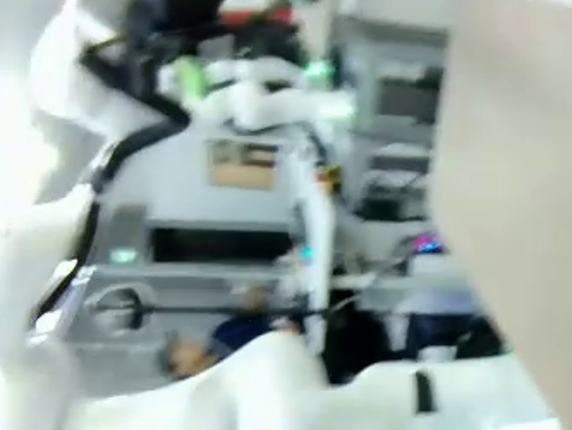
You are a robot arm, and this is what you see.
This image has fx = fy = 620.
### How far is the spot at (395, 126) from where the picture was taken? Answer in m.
2.096 m

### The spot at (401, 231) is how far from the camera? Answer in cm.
244.6 cm

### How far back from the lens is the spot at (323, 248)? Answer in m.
2.232 m

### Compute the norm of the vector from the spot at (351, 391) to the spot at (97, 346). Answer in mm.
3663 mm

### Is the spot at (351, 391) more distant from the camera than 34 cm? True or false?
true

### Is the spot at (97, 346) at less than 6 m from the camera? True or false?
true

